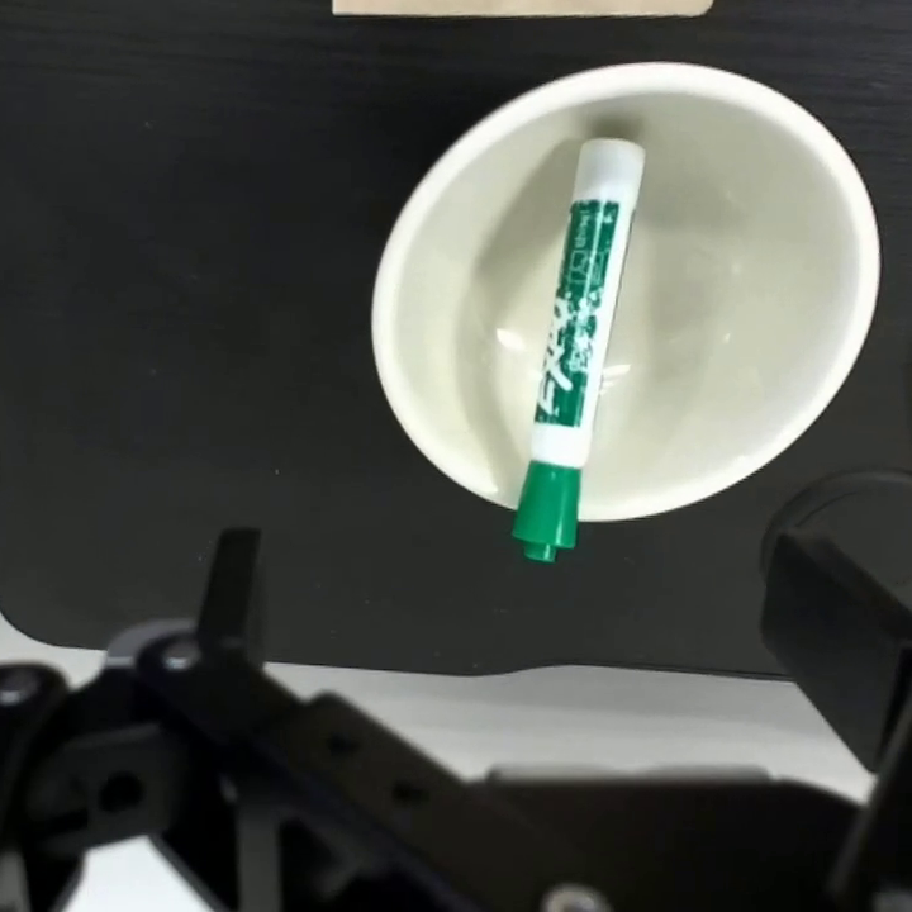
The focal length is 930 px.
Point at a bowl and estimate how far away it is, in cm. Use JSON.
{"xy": [749, 253], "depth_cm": 26.4}
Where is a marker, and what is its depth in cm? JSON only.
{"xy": [583, 329], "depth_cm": 24.5}
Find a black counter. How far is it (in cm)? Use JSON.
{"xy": [152, 318], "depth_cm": 31.6}
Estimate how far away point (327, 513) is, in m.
0.357
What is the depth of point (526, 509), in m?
0.257
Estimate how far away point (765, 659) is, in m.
0.385
